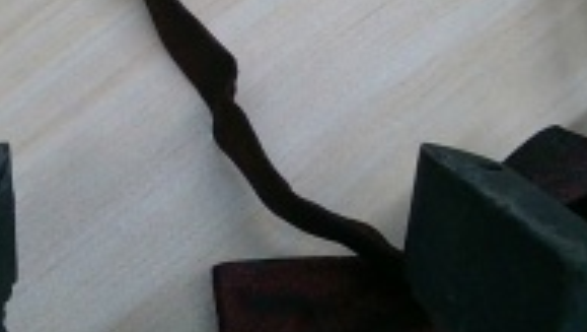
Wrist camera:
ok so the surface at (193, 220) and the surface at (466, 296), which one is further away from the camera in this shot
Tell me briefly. The farther one is the surface at (193, 220).
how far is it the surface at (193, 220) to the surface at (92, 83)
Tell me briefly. Somewhere around 4.2 cm.
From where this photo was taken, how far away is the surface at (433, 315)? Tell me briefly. Approximately 9.9 cm.
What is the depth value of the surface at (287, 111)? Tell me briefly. Maybe 15.6 cm.
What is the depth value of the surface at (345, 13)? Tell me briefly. It's 16.9 cm away.
